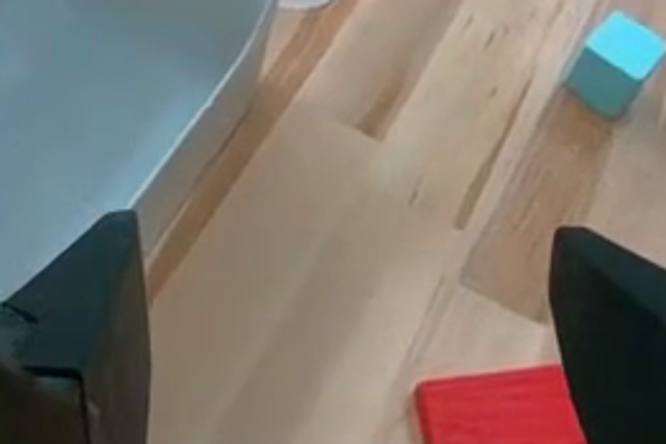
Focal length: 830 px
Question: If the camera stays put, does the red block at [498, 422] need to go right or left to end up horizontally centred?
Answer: Left.

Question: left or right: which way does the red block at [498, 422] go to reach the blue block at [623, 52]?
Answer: Right.

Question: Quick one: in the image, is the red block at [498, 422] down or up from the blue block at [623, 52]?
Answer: Down.

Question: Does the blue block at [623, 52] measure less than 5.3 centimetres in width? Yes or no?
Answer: Yes.

